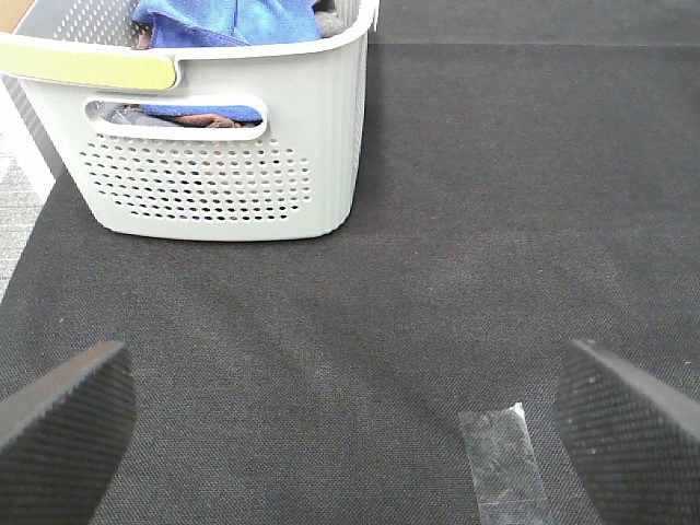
**The point at column 86, row 211 is how far from the camera? Give it in centimeters. Roughly is fine.**
About 50cm

**Please determine how far apart the point at column 509, row 247 and the grey holey plastic basket @ column 220, row 181 are. Give it in centimeters. Roughly is fine.**
About 25cm

**The grey holey plastic basket @ column 220, row 181 — depth? Give it in centimeters. Roughly is fine.**
About 41cm

